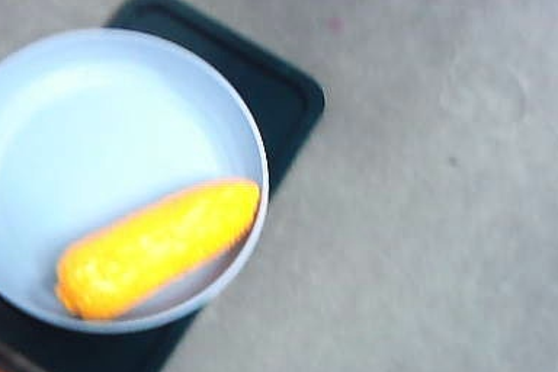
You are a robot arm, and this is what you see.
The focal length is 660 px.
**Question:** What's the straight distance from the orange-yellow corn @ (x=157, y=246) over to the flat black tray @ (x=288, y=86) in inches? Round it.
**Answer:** Approx. 7 inches

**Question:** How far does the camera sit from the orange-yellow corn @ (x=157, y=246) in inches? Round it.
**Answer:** Approx. 16 inches

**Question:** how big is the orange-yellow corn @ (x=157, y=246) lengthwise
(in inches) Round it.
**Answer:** Approx. 6 inches

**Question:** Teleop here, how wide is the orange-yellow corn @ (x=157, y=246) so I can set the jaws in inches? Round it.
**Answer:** Approx. 2 inches

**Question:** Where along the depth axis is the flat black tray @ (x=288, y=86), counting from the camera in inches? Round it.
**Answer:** Approx. 19 inches

